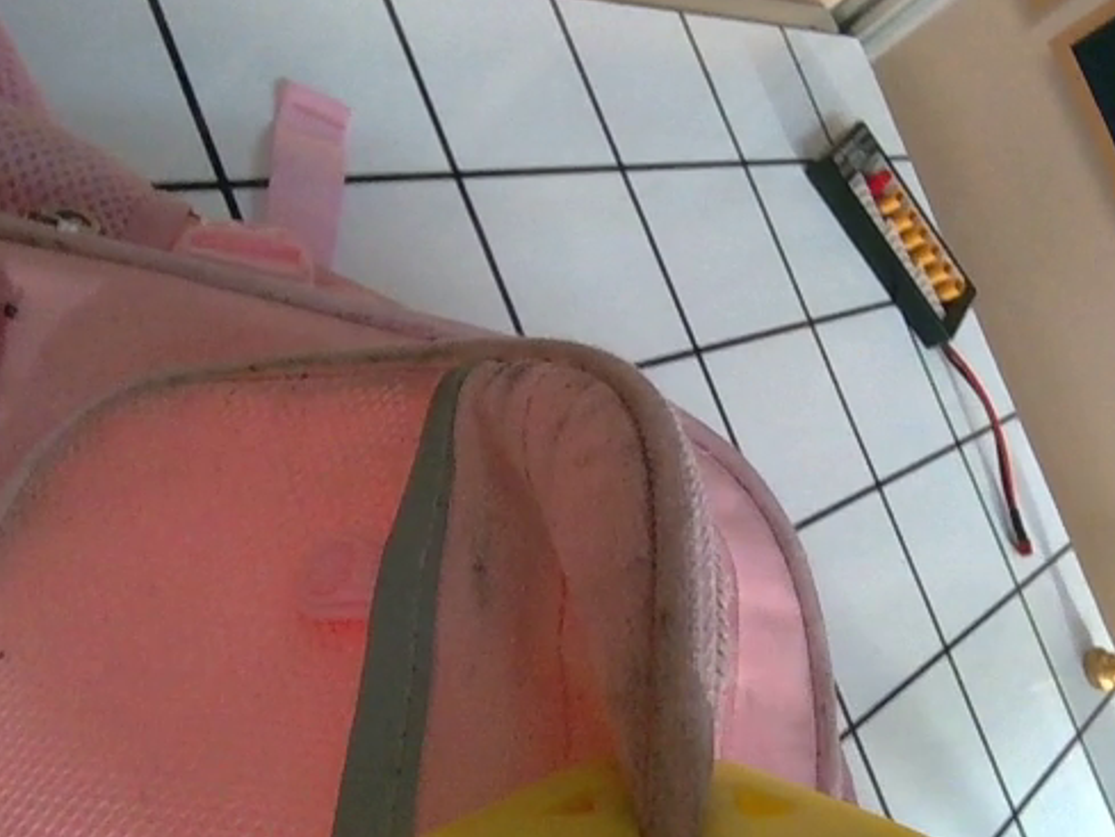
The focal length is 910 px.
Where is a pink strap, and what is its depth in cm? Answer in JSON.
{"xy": [311, 119], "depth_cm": 34.7}
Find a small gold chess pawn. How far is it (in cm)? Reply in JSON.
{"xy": [1107, 667], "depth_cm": 59.7}
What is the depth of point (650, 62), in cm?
49.2
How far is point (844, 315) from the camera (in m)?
0.540
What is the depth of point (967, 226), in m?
0.688
